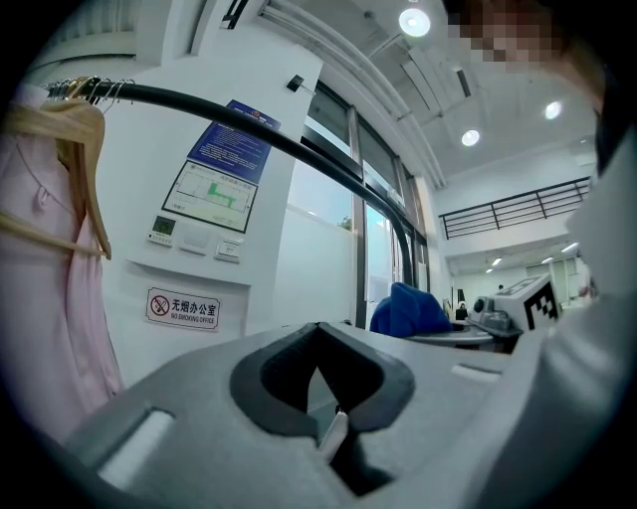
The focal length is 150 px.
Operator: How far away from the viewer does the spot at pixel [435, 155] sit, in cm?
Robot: The depth is 336.6 centimeters.
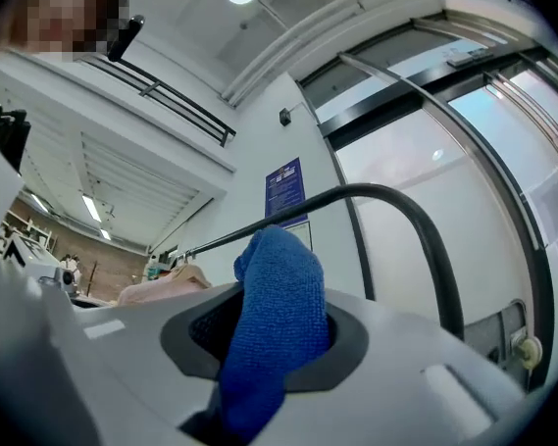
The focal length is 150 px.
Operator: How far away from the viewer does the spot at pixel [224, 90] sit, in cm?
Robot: The depth is 228.1 centimeters.
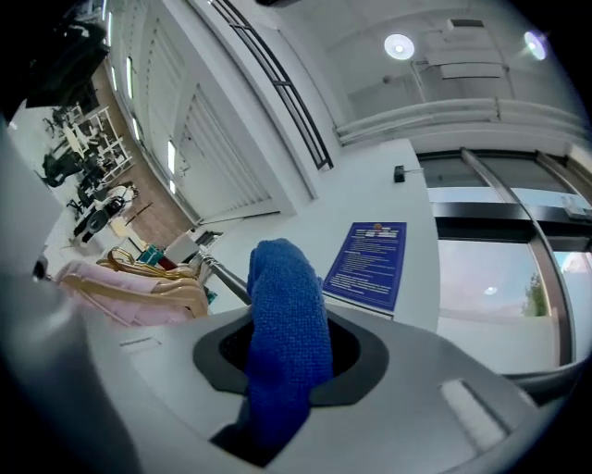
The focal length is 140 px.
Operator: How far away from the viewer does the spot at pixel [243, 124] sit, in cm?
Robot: The depth is 90.0 centimeters.
